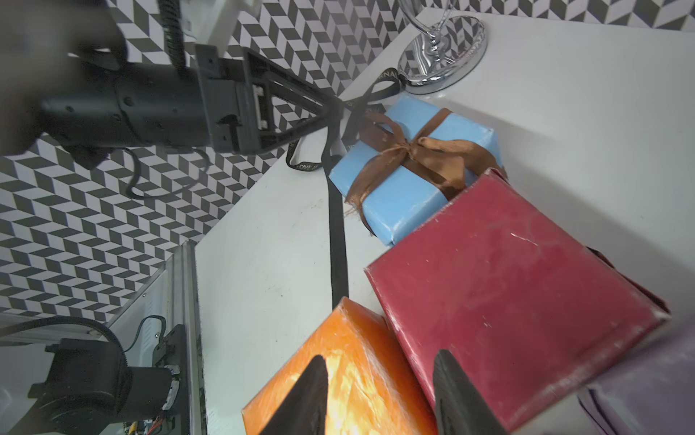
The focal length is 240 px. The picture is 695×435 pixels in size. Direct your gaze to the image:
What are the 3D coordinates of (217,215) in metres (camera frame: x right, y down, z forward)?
(-0.330, -0.021, 0.559)

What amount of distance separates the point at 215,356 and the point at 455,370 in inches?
15.91

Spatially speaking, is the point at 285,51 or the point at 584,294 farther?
the point at 285,51

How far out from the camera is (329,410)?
18.5 cm

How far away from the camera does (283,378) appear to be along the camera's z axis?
0.713 ft

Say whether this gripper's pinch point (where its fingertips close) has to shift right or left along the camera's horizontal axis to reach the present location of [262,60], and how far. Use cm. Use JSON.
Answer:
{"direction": "left", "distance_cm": 7.8}

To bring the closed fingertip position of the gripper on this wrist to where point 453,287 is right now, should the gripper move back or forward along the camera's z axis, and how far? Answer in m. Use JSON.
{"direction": "forward", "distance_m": 0.080}

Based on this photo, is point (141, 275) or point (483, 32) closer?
point (483, 32)

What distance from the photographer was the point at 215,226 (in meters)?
0.567

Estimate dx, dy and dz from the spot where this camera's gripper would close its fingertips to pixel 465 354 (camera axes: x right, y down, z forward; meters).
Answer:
(0.061, 0.025, 0.060)

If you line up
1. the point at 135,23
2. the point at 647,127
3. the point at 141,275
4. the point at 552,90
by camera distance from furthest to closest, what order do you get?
the point at 141,275 > the point at 135,23 > the point at 552,90 > the point at 647,127

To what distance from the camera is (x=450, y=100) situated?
37.0 cm

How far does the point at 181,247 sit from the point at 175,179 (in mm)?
155

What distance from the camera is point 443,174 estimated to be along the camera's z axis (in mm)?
220

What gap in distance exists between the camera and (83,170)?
0.407 m

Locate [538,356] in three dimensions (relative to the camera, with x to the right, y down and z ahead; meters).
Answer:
(0.101, 0.069, 0.138)

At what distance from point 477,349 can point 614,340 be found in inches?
2.64

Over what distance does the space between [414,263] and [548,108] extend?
0.852 feet

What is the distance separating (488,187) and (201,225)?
23.17 inches

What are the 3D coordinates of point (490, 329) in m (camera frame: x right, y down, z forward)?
(0.082, 0.061, 0.154)

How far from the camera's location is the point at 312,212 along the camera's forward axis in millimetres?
402

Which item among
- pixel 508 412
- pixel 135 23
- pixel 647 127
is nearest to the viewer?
pixel 508 412

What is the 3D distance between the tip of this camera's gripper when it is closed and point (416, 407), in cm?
10.0

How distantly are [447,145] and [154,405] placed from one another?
0.485 meters

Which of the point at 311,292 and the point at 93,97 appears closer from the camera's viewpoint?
the point at 93,97

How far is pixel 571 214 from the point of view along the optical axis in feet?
0.753

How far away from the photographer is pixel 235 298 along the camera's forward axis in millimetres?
399
